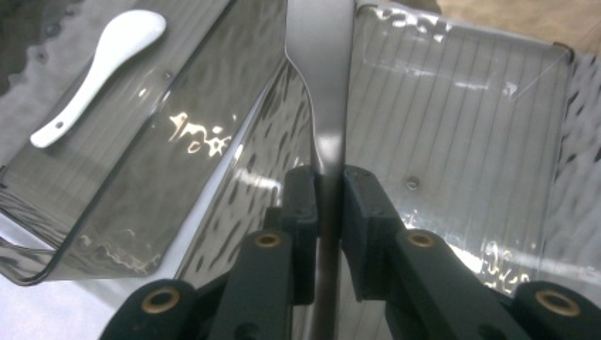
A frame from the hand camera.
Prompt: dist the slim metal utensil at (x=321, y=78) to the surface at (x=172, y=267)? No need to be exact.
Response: Approximately 161 mm

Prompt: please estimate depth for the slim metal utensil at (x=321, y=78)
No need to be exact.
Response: Approximately 80 mm

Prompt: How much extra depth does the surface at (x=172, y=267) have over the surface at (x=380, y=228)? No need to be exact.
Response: Approximately 119 mm

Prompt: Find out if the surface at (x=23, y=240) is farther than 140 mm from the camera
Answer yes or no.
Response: Yes

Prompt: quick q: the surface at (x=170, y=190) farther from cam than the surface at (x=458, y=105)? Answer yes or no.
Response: No

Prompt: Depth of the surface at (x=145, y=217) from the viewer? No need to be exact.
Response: Approximately 158 mm

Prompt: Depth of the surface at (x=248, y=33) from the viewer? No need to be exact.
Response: Approximately 175 mm

